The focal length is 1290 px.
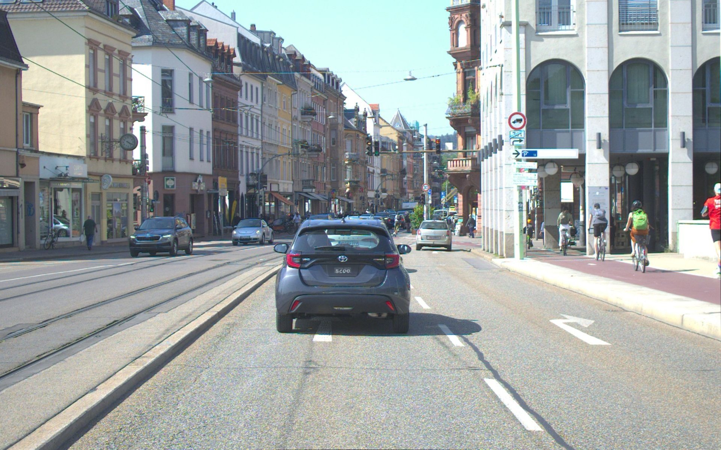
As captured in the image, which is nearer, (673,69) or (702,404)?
(702,404)

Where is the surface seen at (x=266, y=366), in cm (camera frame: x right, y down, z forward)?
(-94, 148, 1309)

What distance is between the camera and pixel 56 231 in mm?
60882

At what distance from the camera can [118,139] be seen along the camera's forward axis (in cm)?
6935

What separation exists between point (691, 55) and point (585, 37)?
12.0 feet

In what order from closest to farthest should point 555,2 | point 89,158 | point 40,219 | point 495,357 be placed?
point 495,357 < point 555,2 < point 40,219 < point 89,158

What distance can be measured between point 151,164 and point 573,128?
3601cm

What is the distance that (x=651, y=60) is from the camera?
44354mm

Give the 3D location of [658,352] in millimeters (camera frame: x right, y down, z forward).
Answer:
(3476, 1514, 14868)

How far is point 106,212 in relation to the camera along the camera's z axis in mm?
67759

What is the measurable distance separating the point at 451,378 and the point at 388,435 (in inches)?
127

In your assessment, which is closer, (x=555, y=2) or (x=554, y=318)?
(x=554, y=318)

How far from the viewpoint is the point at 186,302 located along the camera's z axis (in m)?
21.8

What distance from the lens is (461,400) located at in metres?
10.9

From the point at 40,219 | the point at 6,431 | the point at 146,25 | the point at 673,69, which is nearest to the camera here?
the point at 6,431

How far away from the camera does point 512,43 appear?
4697 centimetres

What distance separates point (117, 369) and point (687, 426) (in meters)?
5.29

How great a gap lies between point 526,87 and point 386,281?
96.1 feet

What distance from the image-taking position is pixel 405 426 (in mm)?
9470

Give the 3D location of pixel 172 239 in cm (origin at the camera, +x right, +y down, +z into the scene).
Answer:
(-733, 76, 5097)

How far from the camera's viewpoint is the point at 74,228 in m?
66.1

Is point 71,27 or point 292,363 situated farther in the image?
point 71,27

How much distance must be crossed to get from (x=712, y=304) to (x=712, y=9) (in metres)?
26.8
